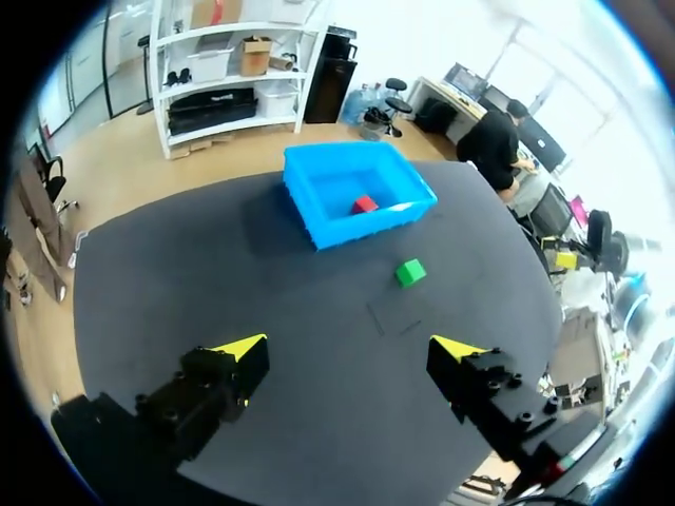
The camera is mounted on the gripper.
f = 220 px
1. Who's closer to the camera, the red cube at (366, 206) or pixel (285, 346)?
Pixel (285, 346) sits closer.
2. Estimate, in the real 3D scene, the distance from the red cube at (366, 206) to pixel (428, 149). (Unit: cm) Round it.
Roughly 230 cm.
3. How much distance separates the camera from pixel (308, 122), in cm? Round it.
Maybe 173 cm.
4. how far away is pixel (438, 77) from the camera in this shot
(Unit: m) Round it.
I'd say 1.85 m.
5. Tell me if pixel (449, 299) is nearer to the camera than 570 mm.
Yes.
